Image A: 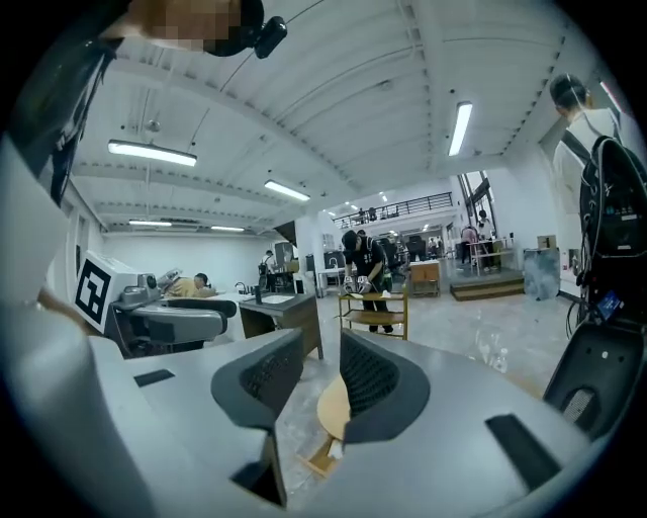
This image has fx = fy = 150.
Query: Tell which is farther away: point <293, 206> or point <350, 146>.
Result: Point <293, 206>.
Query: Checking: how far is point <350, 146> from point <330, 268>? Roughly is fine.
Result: 3.2m.
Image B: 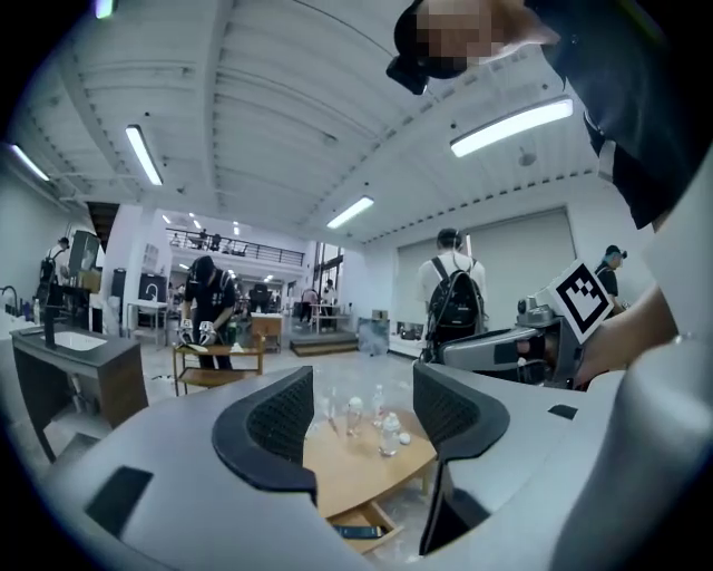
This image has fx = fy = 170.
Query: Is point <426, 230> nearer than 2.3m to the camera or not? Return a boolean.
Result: False
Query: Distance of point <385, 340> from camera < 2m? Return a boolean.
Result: False
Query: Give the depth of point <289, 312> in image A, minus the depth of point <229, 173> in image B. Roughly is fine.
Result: -0.7m.
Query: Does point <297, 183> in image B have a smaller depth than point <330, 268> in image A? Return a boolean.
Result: True
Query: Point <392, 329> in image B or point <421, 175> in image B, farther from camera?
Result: Point <392, 329> in image B.
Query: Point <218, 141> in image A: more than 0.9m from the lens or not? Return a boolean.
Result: True
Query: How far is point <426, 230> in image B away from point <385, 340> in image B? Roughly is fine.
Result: 2.6m.
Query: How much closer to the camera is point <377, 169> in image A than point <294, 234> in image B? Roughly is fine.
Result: 0.8m.
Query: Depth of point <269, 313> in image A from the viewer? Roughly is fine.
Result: 1.3m.
